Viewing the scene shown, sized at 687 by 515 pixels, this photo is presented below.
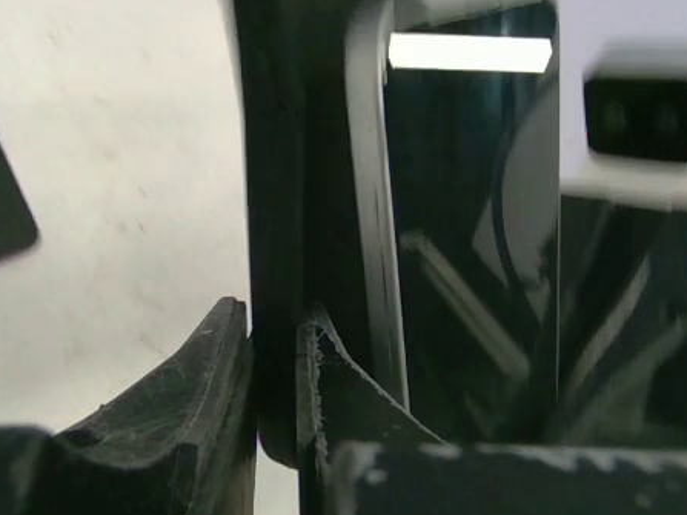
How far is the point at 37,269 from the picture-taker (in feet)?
1.21

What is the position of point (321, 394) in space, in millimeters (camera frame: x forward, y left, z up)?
(92, 3, -19)

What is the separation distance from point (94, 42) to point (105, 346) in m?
0.24

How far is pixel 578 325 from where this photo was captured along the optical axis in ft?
0.71

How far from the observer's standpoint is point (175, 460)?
6.3 centimetres

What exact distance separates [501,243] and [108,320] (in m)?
0.29

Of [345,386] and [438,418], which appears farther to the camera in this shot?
[438,418]

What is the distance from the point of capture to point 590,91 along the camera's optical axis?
250mm

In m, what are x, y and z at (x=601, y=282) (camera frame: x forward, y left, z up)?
(0.226, -0.085, -0.008)

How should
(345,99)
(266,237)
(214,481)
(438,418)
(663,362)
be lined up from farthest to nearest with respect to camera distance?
(663,362), (438,418), (345,99), (266,237), (214,481)

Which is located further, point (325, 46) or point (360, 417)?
point (325, 46)

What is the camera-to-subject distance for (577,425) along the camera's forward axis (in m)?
0.18

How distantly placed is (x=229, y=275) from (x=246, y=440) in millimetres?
452

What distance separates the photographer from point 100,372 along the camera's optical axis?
1.263 ft

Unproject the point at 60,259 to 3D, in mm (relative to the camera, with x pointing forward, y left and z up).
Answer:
(386, 169, -1)

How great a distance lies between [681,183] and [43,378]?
31.4 cm

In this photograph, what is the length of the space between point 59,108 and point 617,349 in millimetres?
373

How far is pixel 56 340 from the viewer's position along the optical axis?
0.36 meters

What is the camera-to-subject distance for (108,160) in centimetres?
45.5

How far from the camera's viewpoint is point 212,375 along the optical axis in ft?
0.32

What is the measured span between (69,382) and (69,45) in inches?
9.60

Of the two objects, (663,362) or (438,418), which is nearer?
(438,418)

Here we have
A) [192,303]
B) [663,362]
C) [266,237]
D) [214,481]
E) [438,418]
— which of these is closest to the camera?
[214,481]
